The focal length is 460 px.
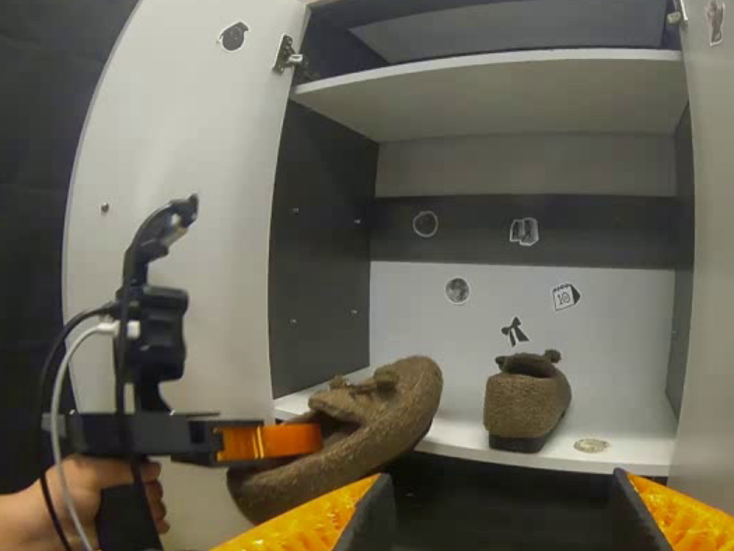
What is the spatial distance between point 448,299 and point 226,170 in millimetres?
448

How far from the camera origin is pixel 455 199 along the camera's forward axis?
2.487 ft

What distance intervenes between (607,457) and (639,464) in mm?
33

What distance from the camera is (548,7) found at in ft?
1.658

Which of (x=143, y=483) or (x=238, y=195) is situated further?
(x=238, y=195)

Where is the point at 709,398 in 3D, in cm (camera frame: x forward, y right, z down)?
(23.8, 23.6, 10.1)

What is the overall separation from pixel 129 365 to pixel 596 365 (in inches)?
25.46

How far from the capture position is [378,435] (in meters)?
0.349

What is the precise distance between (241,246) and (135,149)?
0.638 ft

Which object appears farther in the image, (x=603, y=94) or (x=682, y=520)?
(x=603, y=94)

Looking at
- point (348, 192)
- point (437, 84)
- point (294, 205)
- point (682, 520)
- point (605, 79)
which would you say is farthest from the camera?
point (348, 192)

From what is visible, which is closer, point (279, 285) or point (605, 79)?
point (605, 79)

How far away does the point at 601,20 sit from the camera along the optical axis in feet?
1.657

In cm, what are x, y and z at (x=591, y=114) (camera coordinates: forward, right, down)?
(54.6, 30.4, -27.0)

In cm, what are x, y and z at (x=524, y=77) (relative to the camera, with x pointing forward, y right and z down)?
(46.1, 16.8, -26.9)

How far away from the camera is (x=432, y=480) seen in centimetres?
66.2

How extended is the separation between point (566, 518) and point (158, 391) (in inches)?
20.89

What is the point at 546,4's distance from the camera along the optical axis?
0.496 metres

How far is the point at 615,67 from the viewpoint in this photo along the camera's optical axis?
0.387 meters

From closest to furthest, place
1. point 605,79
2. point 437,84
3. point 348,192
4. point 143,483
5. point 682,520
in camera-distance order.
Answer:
point 682,520 < point 143,483 < point 605,79 < point 437,84 < point 348,192

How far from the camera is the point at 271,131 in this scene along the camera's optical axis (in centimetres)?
55.7

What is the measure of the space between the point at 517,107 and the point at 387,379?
1.478 ft

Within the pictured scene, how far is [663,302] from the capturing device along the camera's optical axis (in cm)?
58.0
